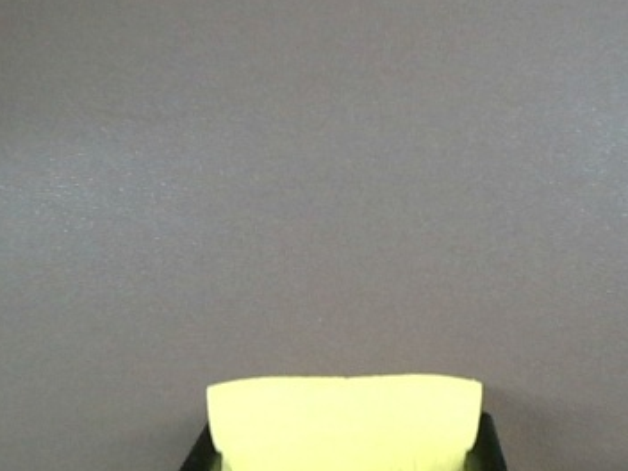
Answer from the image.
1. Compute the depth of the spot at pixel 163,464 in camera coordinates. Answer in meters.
0.211 m
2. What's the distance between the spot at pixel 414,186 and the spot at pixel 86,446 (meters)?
0.124 m
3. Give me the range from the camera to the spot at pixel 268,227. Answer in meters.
0.215 m
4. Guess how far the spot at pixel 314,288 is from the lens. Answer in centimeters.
21.1 cm
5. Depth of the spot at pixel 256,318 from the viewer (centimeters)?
21.2 cm
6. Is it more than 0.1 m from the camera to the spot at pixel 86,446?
yes
